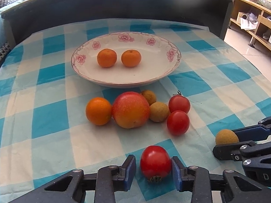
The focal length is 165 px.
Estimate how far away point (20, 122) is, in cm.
18.0
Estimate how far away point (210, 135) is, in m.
0.203
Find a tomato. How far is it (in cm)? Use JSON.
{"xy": [155, 161], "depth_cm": 13.9}
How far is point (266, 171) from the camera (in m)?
0.093
